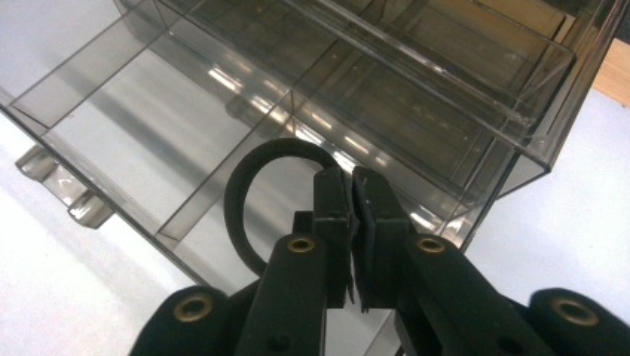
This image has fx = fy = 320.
Estimate the true distance between the spot at pixel (370,177) and the open drawer at (147,149). [centimeters] Digits only.
15.3

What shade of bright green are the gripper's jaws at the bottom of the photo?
They're black, not green.

How much more distant than the spot at pixel (364,229) is the spot at pixel (370,177)? [centimeters] Digits only.
2.3

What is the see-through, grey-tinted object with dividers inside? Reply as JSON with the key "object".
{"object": "plastic drawer or tray"}

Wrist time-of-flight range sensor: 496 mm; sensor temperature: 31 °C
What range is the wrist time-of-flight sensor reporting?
496 mm

I want to know how far the spot at pixel (76,48) is from the camera. [centimeters] Digits only.
22.2

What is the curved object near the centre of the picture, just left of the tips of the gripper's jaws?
A black ring or loop

checking depth order, the spot at pixel (34,315) or the spot at pixel (338,226) nearer the camera?
spot at pixel (338,226)

